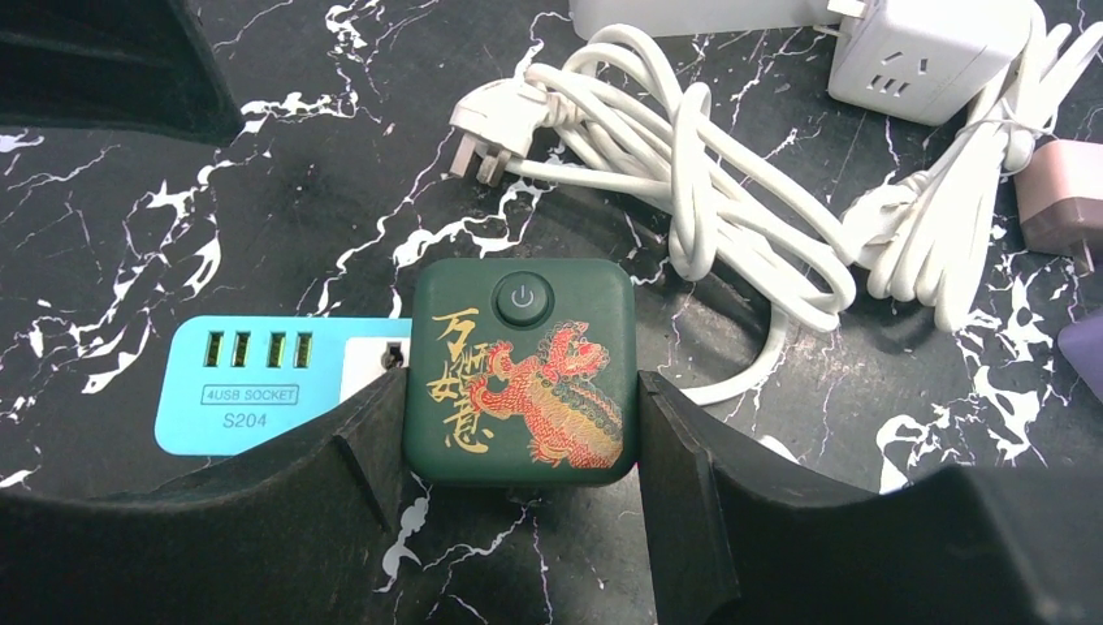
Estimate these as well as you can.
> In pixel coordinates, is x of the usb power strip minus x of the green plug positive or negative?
Negative
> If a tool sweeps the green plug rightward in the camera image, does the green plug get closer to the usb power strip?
No
